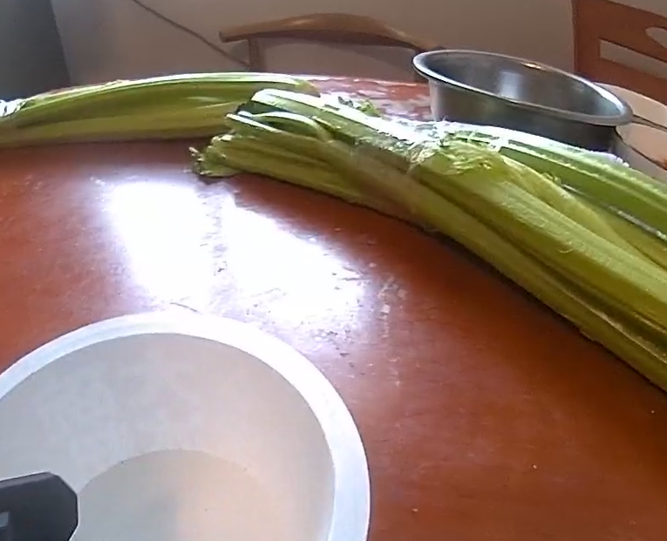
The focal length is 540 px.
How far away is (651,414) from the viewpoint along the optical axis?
0.651ft

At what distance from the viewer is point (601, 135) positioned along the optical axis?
0.319 m

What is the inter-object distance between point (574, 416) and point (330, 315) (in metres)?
0.112

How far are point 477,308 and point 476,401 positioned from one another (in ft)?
0.189

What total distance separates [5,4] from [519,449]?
125.7cm

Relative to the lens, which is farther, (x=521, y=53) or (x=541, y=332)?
(x=521, y=53)

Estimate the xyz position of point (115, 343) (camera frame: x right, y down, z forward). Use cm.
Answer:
(-5.9, 1.9, 13.7)

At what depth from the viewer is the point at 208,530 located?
0.422 feet

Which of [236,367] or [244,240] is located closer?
[236,367]

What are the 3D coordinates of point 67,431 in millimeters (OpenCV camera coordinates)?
(-74, 43, 131)

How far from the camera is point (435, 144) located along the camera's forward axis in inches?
10.40

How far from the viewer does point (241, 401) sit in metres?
0.139

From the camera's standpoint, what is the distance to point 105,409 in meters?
0.138

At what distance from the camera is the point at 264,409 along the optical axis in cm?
13.6

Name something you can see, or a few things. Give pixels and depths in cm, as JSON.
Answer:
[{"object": "steel bowl", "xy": [519, 86], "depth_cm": 40.6}, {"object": "white bowl", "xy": [179, 509], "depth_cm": 13.3}]

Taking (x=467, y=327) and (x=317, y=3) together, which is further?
(x=317, y=3)

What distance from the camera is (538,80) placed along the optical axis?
406mm

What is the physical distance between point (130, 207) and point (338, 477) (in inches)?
10.48
